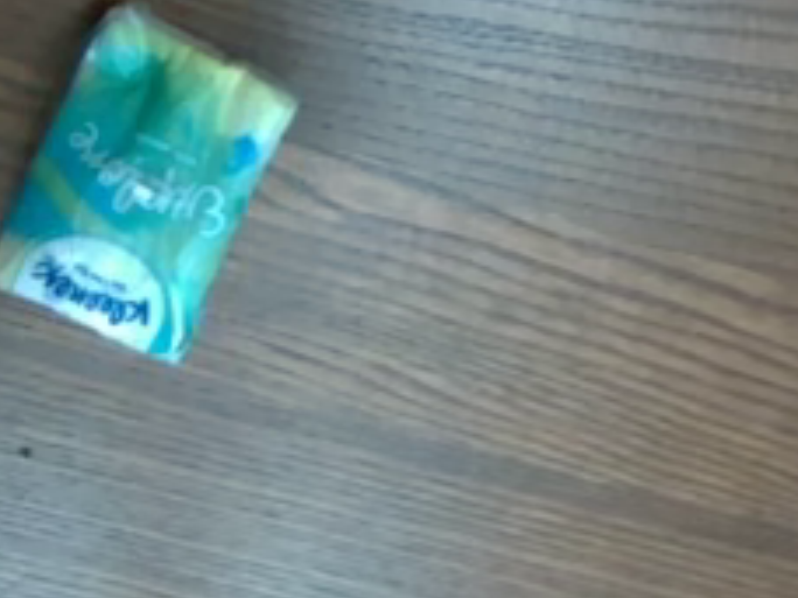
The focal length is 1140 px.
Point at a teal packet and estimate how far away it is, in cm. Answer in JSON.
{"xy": [169, 124], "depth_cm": 26.3}
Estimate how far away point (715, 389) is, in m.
0.333
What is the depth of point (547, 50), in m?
0.301
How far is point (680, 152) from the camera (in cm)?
31.3
